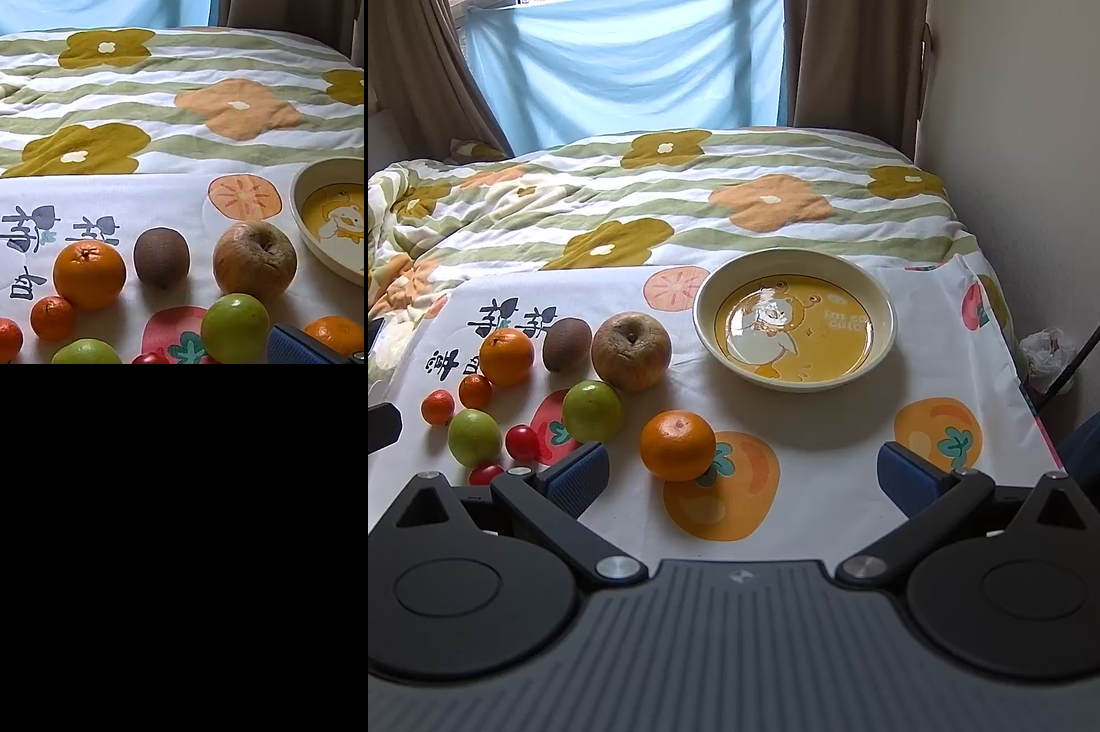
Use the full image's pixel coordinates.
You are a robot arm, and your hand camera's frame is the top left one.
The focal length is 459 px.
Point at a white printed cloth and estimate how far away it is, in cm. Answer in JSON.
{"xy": [18, 199], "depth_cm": 49.5}
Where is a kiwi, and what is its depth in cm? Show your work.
Pixel: (161, 257)
Edges: (133, 258), (189, 258)
Span in pixels = 189 - 133 = 56 px
Actual span ≈ 4.8 cm
Distance = focal length × actual span / span in pixels = 459 × 4.8 / 56 = 39.3 cm
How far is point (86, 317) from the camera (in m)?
0.376
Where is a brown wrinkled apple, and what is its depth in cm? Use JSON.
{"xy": [255, 260], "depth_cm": 34.0}
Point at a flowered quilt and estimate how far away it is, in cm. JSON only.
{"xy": [67, 95], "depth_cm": 106.6}
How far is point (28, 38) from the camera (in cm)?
130.2
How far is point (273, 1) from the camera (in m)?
1.406
